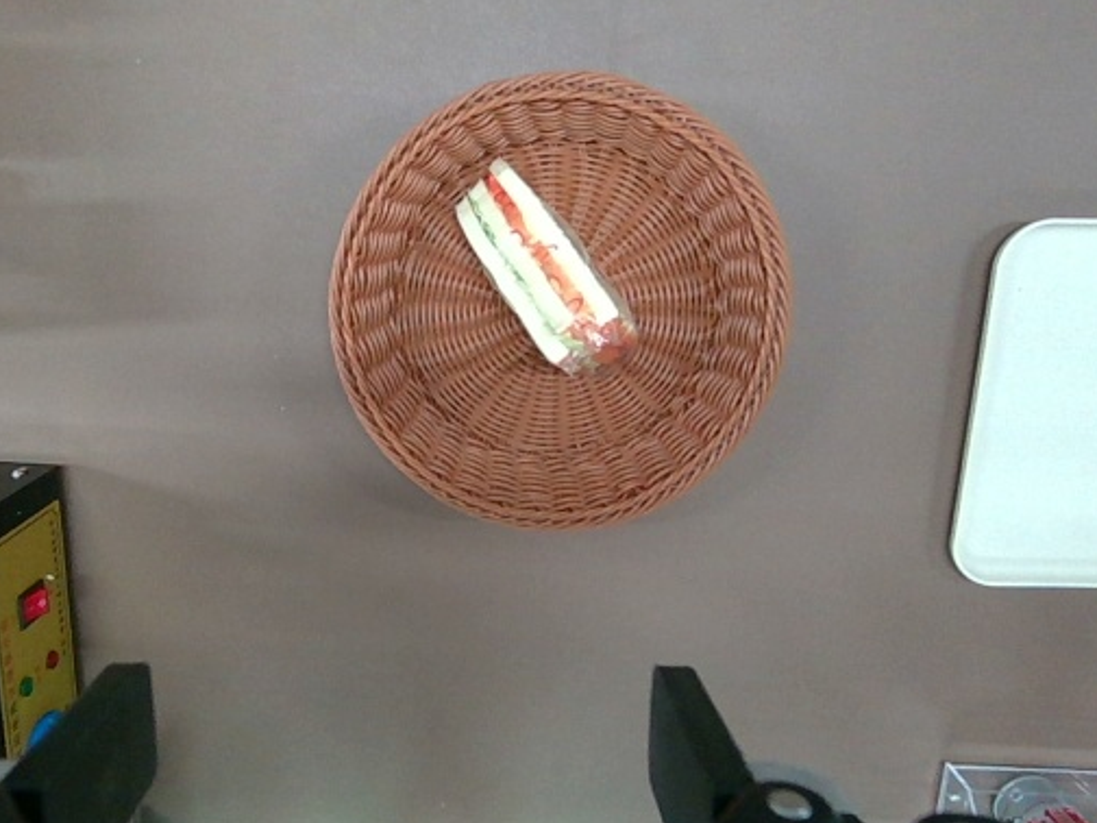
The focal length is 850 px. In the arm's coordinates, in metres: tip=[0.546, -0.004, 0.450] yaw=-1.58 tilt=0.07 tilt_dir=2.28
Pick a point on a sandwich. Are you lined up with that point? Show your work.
Sandwich: pixel (547, 271)
Where the gripper would land: (483, 349)
Offset right in the image ≈ 0.040 m
Offset up in the image ≈ 0.059 m
Image right, in the arm's axes = (cos(yaw), sin(yaw)) = (cos(-1.58), sin(-1.58)) = (-0.009, -1.000)
Image up, in the arm's axes = (-sin(yaw), cos(yaw)) = (1.000, -0.009)
Move = offset right × image right + offset up × image up = 0.040 × (-0.009, -1.000) + 0.059 × (1.000, -0.009) = (0.059, -0.041) m
Goal = tip + move = (0.546, -0.004) + (0.059, -0.041) = (0.605, -0.045) m
Distance to move = √(0.059² + (-0.041)²) = 0.072 m
Lined up (within 0.02 m)? 0.072 ≥ 0.02, so no
